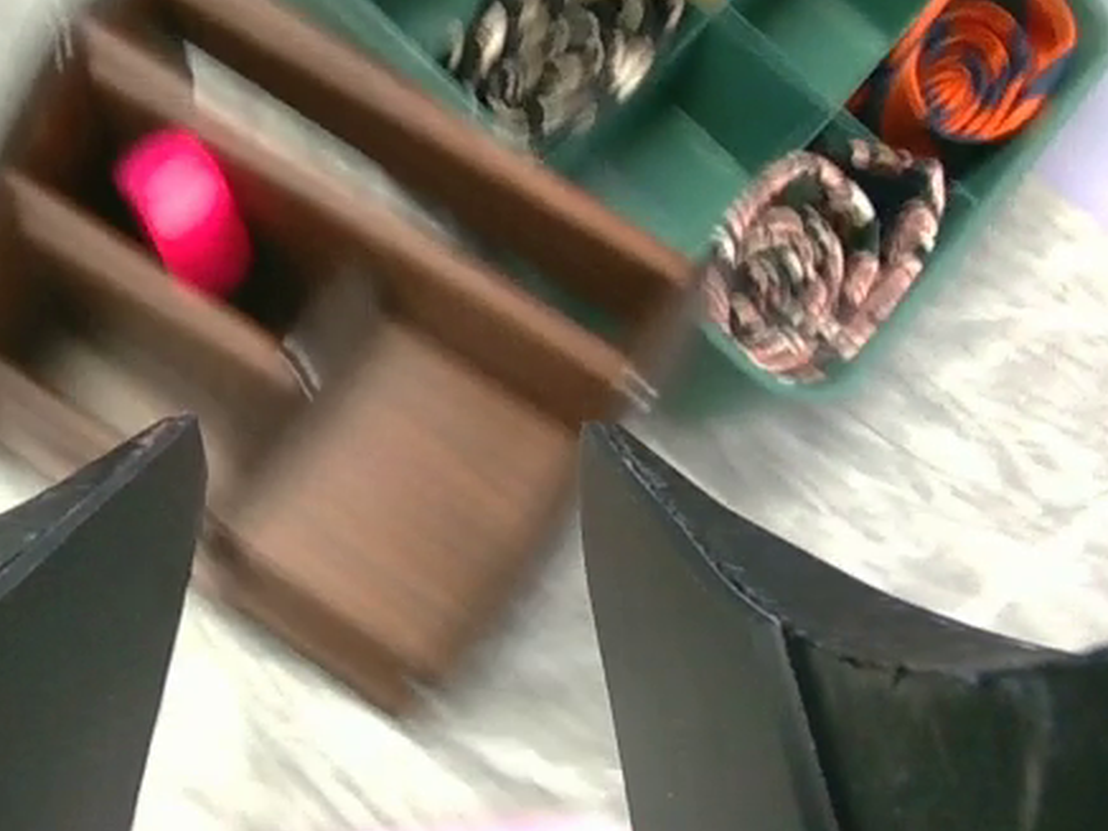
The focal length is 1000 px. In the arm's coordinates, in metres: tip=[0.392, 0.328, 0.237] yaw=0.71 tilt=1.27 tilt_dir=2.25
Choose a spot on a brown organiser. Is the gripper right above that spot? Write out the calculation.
Brown organiser: at (387, 499)
Spot straight below the gripper: (344, 574)
Offset right in the image ≈ 0.011 m
Offset up in the image ≈ 0.021 m
Image right, in the arm's axes = (cos(yaw), sin(yaw)) = (cos(0.71), sin(0.71)) = (0.758, 0.652)
Image up, in the arm's axes = (-sin(yaw), cos(yaw)) = (-0.652, 0.758)
Move = offset right × image right + offset up × image up = 0.011 × (0.758, 0.652) + 0.021 × (-0.652, 0.758) = (-0.005, 0.023) m
Goal = tip + move = (0.392, 0.328) + (-0.005, 0.023) = (0.387, 0.351) m
Distance to move = √((-0.005)² + 0.023²) = 0.024 m
Lined up (within 0.02 m)? 0.024 ≥ 0.02, so no
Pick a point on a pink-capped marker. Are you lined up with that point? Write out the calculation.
Pink-capped marker: at (166, 176)
Spot straight below the gripper: (344, 574)
Offset right in the image ≈ -0.053 m
Offset up in the image ≈ 0.097 m
Image right, in the arm's axes = (cos(yaw), sin(yaw)) = (cos(0.71), sin(0.71)) = (0.758, 0.652)
Image up, in the arm's axes = (-sin(yaw), cos(yaw)) = (-0.652, 0.758)
Move = offset right × image right + offset up × image up = -0.053 × (0.758, 0.652) + 0.097 × (-0.652, 0.758) = (-0.103, 0.039) m
Goal = tip + move = (0.392, 0.328) + (-0.103, 0.039) = (0.289, 0.367) m
Distance to move = √((-0.103)² + 0.039²) = 0.110 m
Lined up (within 0.02 m)? 0.110 ≥ 0.02, so no
